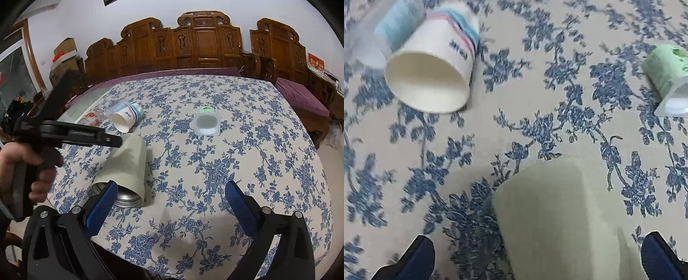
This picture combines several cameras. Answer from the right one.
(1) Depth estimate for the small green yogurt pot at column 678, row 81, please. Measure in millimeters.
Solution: ~214 millimeters
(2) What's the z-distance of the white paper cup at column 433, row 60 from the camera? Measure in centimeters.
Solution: ~18.4 centimeters
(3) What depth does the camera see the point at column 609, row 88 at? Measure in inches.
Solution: ~10.3 inches
